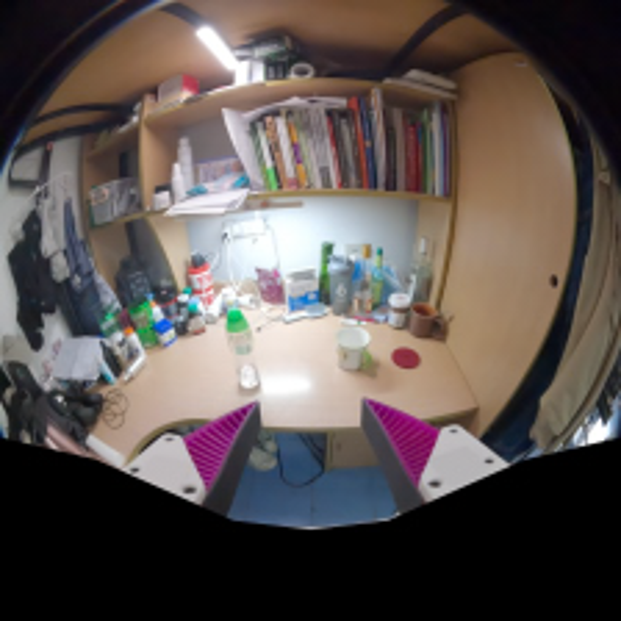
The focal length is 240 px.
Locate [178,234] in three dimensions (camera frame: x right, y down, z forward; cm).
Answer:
(-53.7, -30.6, 85.0)

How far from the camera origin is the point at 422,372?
0.646 metres

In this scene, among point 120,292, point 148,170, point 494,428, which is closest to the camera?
point 494,428

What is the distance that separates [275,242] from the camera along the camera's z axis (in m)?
1.065

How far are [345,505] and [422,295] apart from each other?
1.073 metres

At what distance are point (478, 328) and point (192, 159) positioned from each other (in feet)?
3.988

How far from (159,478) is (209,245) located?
45.16 inches

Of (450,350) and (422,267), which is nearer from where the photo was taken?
(450,350)

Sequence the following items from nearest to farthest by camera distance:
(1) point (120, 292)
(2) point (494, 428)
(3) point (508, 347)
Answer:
(3) point (508, 347) → (2) point (494, 428) → (1) point (120, 292)

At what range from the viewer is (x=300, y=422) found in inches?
20.81

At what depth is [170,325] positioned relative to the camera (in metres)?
0.758

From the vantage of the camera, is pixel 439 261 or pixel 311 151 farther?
pixel 439 261

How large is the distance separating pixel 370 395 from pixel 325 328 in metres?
0.318

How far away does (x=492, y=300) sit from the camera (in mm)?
490

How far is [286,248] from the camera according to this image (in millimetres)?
1084

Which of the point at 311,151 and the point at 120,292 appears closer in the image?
the point at 311,151

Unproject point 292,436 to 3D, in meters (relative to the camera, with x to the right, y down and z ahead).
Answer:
(-0.107, 0.742, 1.277)

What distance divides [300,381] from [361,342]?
206 millimetres

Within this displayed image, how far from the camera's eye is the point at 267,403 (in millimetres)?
579

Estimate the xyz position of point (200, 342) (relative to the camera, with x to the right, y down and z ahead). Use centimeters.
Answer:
(-38.8, 11.6, 79.2)

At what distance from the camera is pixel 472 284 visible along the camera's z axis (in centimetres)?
58.0

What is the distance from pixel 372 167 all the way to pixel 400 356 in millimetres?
567

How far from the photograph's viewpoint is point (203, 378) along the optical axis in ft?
2.121
